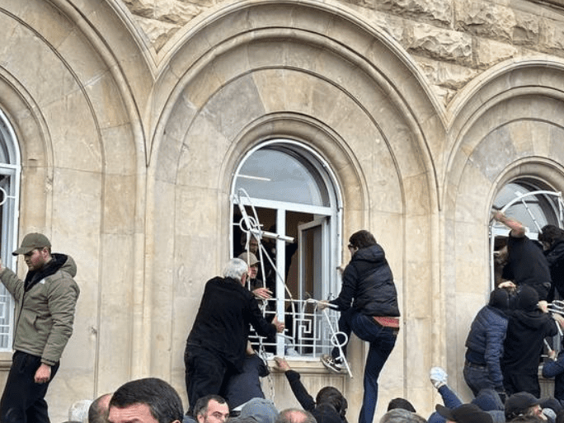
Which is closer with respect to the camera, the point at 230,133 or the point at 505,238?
the point at 230,133

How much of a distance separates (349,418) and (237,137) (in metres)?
2.99

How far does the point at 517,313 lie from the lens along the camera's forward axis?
36.8ft

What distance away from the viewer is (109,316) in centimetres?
975

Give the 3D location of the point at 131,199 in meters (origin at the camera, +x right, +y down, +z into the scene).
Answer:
(-1.35, -0.11, 9.96)

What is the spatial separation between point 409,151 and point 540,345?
2.43 meters

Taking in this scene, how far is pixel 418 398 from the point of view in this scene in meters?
11.5

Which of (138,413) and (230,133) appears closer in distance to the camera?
(138,413)

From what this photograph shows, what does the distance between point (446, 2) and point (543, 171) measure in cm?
244

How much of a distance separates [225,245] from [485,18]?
165 inches

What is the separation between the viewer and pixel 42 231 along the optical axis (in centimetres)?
959

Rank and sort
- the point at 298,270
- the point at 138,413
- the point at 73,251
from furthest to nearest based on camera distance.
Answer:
1. the point at 298,270
2. the point at 73,251
3. the point at 138,413

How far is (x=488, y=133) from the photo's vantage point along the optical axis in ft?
41.8

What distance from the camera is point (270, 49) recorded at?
36.6ft

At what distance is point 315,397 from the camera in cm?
1082

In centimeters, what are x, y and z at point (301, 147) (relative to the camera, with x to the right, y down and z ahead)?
(20, -66, 1141)

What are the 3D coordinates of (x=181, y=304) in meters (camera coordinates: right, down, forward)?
(-0.92, 0.85, 10.19)

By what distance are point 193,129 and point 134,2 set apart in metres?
1.31

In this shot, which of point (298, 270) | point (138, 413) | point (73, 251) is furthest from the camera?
point (298, 270)

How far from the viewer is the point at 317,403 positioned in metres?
9.14

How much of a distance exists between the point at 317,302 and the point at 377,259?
2.88ft

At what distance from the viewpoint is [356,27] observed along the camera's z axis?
37.8ft

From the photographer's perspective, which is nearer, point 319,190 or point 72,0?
point 72,0
